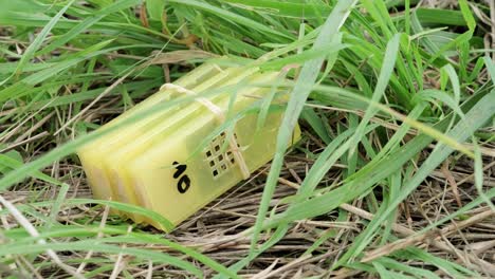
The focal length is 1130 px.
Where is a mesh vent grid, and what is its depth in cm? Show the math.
Position in the image: (220, 156)
Endpoints: (219, 175), (222, 132)
Span in the image = sqrt((222 - 219)^2 + (175 - 132)^2) = 43 px
True span: about 1.8 cm
Distance from the camera = focal length * true span / span in the image = 1130 * 1.8 / 43 = 47.3 cm
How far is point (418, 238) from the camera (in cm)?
41.7
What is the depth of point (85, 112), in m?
0.515
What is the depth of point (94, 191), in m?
0.466
